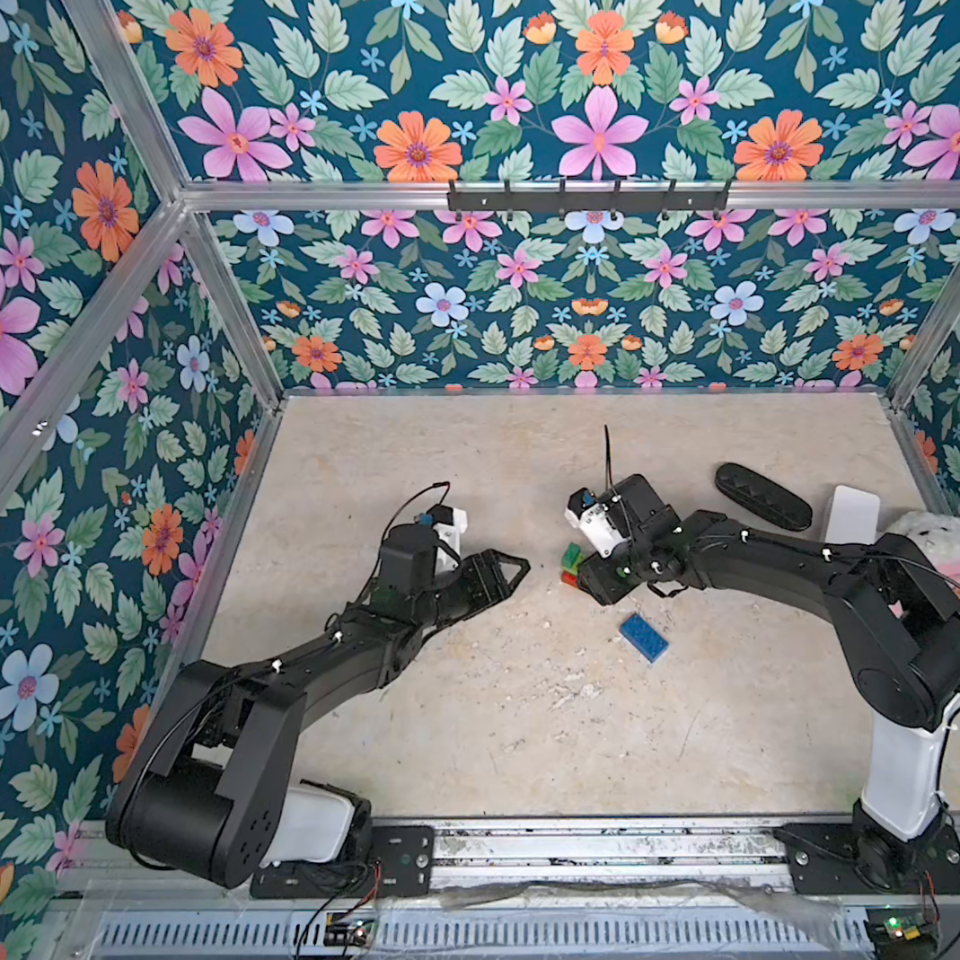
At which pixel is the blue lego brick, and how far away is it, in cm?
(649, 642), 90.4 cm
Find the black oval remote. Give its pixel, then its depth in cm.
(741, 484), 105.8 cm
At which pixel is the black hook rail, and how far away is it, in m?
(665, 200), 0.932 m
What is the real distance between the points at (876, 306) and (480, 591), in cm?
83.3
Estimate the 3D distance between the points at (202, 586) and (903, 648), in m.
0.98
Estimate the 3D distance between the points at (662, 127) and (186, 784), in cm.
88.6
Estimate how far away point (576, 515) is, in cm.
87.5
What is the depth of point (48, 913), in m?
0.73
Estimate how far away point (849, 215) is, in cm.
99.2
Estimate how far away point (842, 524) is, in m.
0.98
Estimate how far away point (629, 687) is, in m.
0.88
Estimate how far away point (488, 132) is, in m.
0.89
